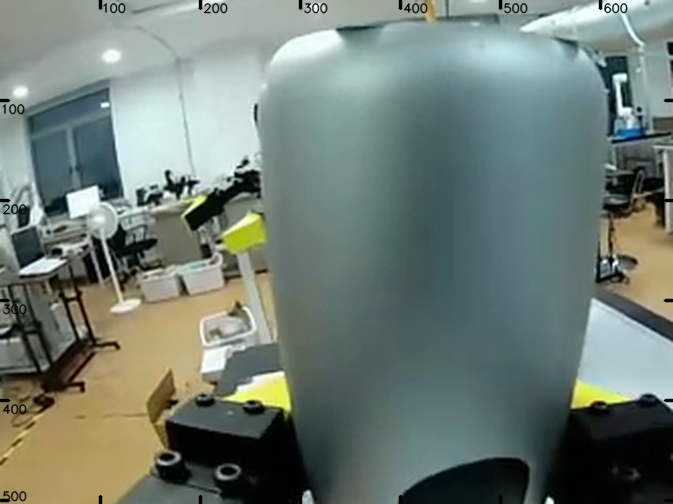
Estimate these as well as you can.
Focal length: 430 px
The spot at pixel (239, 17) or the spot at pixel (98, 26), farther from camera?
the spot at pixel (239, 17)
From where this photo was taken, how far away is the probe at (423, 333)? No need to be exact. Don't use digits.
six centimetres
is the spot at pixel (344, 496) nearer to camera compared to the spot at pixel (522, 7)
yes
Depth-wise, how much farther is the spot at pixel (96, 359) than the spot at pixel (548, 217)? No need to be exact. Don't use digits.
two hundred fifty-nine centimetres
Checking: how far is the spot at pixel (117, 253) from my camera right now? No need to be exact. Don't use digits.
four hundred twenty-two centimetres
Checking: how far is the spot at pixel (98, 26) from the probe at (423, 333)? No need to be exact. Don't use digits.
four hundred forty centimetres
